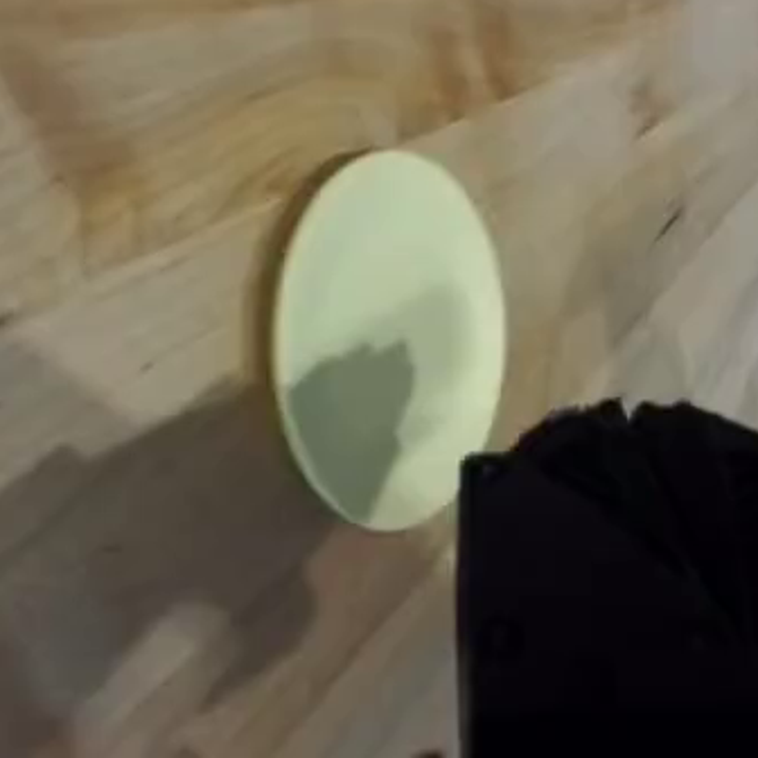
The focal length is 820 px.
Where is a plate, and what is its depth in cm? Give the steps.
Location: (391, 330)
Endpoints: (389, 150), (389, 531)
Size in pixels = 531 − 150 = 381 px
Actual size ≈ 11.3 cm
Distance = focal length × actual size / size in pixels = 820 × 11.3 / 381 = 24.3 cm
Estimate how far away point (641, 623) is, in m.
0.128
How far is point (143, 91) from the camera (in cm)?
17.9
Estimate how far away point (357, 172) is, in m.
0.229
